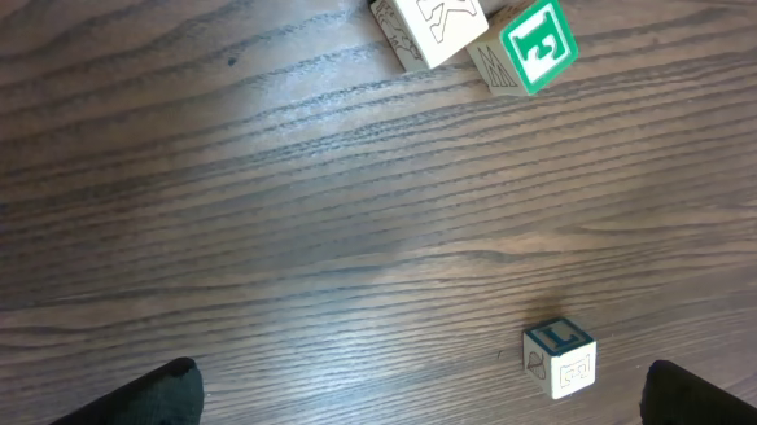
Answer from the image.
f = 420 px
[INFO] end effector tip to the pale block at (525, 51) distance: 13.7 centimeters
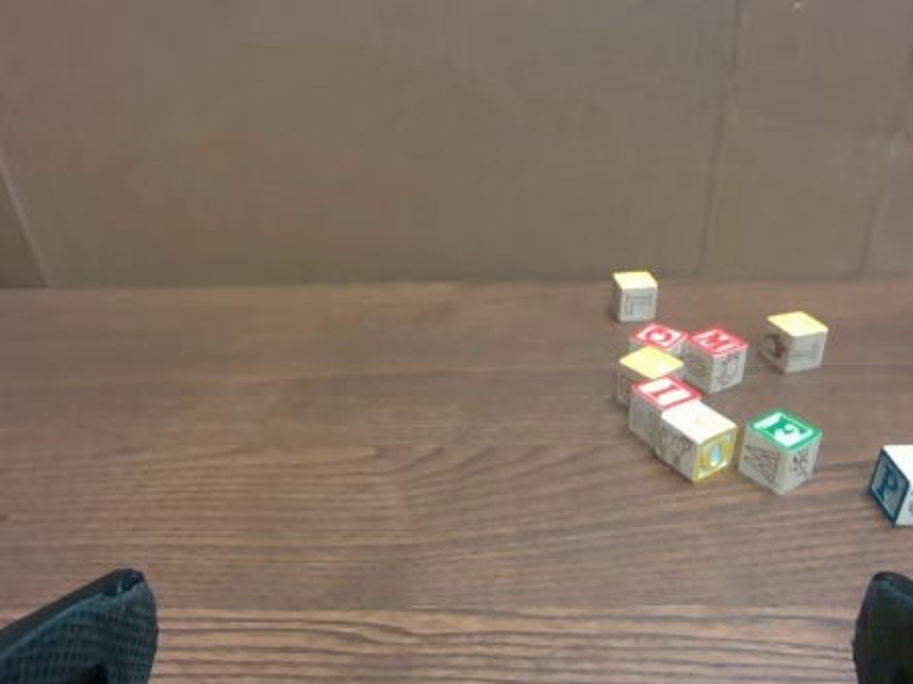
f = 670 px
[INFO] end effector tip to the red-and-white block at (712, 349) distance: 37.0 centimeters
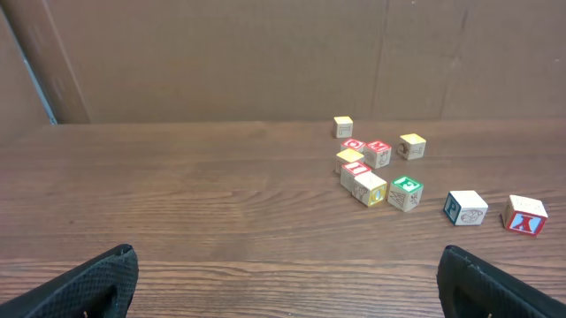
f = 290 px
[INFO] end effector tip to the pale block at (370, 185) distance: 28.4 centimeters
